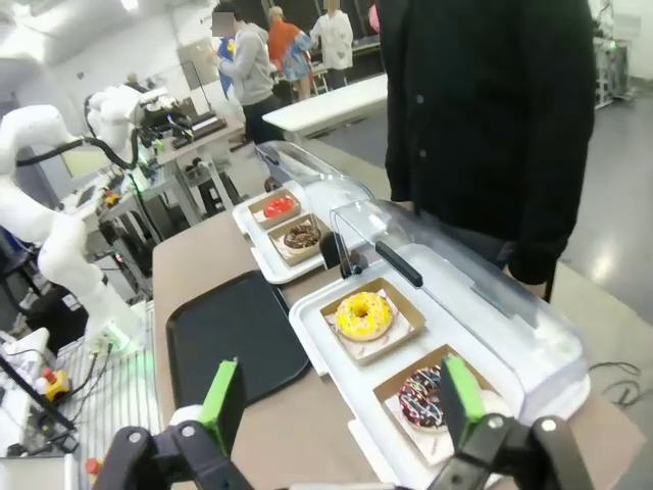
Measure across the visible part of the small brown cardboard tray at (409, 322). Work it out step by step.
Real size ≈ 12.7 cm
Edge pixels: (338, 339), (407, 300)
Size in the image = √((407 - 338)² + (339 - 300)²) = 79 px
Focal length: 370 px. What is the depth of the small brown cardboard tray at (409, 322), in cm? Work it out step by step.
Distance = focal length × real size / size in the image = 370 × 12.7 / 79 = 59.5 cm
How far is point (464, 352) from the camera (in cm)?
47.7
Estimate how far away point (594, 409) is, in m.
0.337
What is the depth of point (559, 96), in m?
0.335
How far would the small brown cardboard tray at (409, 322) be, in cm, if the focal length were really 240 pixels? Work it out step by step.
Distance = focal length × real size / size in the image = 240 × 12.7 / 79 = 38.6 cm
